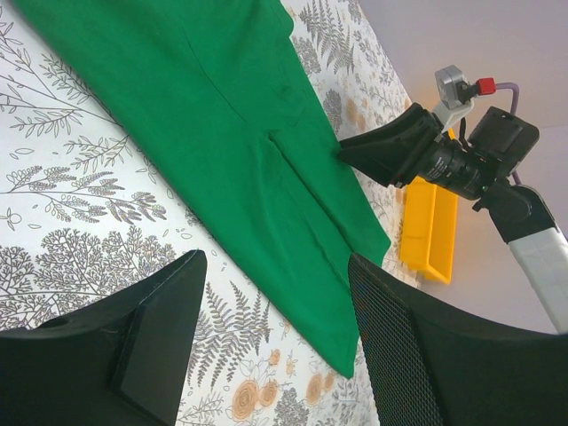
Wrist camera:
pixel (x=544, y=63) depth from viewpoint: 65.0 centimetres
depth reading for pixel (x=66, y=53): 21.1 centimetres
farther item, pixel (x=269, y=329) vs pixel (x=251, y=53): pixel (x=269, y=329)
